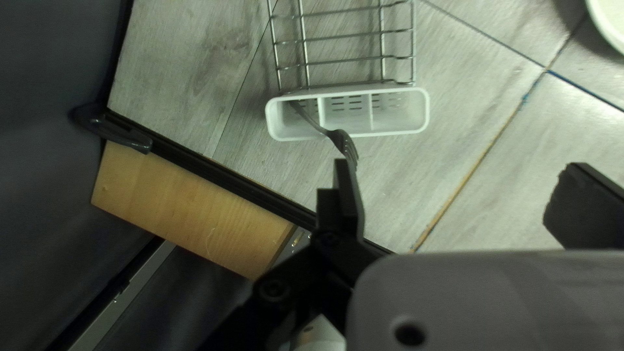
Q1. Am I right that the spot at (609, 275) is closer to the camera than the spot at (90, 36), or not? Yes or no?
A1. Yes

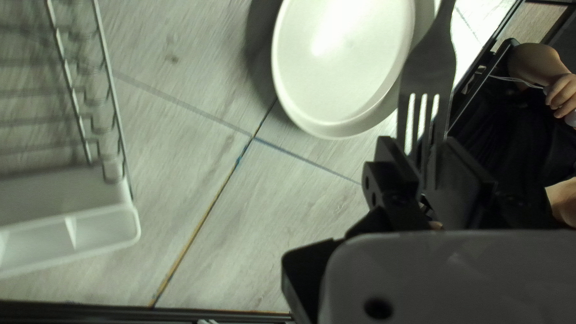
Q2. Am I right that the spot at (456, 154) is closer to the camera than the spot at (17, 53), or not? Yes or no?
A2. Yes

